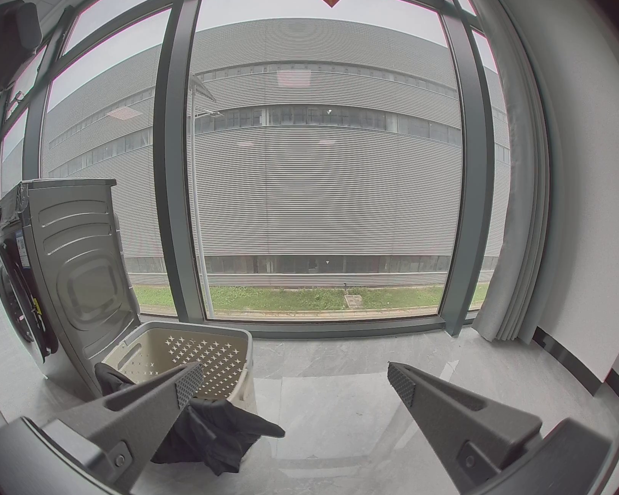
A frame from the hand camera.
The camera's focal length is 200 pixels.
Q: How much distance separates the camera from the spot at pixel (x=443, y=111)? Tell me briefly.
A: About 80.8 cm from the camera.
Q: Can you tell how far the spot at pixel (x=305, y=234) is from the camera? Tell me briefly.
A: Somewhere near 91.1 cm.
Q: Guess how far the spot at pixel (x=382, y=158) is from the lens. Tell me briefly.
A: I'd say 85.2 cm.
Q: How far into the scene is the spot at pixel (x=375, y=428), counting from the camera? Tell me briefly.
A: It's roughly 48.2 cm from the lens.
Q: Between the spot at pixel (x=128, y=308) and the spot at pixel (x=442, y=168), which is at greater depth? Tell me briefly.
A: That's the spot at pixel (x=442, y=168).
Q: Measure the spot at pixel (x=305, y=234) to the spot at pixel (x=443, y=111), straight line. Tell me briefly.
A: About 96.3 cm.
